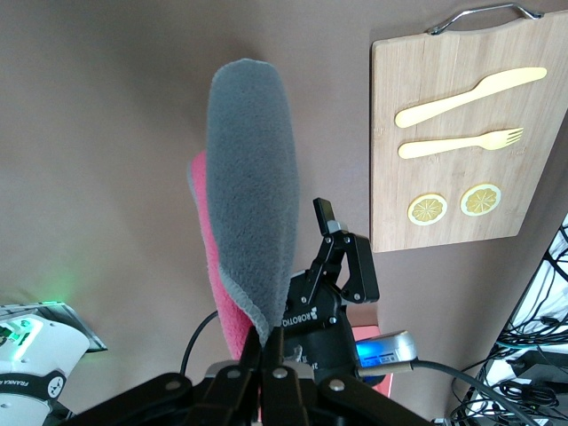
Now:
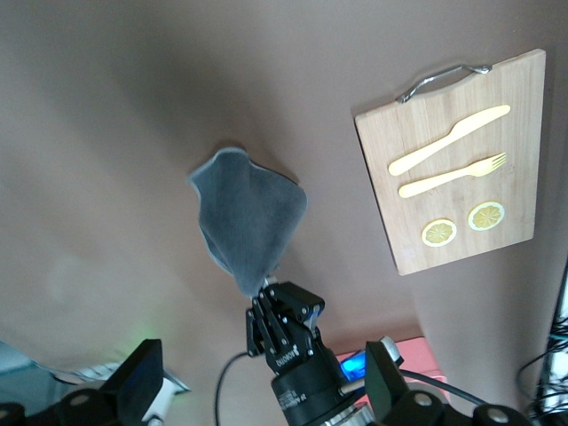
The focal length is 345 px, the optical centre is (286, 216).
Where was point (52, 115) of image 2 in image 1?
out of view
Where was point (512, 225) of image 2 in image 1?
[502, 217]
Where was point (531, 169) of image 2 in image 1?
[541, 154]
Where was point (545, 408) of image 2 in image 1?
[469, 412]
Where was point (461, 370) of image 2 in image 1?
hidden
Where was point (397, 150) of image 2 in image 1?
[411, 96]
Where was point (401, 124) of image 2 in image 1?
[425, 63]
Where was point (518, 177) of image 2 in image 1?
[526, 162]
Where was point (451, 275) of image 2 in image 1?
[424, 262]
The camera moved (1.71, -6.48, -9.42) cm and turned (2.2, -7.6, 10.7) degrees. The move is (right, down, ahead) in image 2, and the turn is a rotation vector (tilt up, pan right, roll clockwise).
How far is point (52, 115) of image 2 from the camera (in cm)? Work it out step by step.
In image 1: out of view, so can't triangulate
Estimated depth ≈ 45.4 cm
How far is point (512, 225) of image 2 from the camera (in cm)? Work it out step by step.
In image 1: (502, 217)
Lens distortion: small
Corrected for the turn = (502, 217) rotated by (-2.2, 7.6, -10.7) degrees = (568, 182)
Disparity in x = 568 − 512 = 56 px
Pixels from centre = 568 − 286 = 282 px
Depth = (focal length × move right − pixels from centre × move ahead) ÷ disparity = (345 × 1.71 − 282 × (-9.42)) ÷ 56 = (589.95 − (-2656.44)) ÷ 56 = 3246.39 ÷ 56 = 58.0 cm
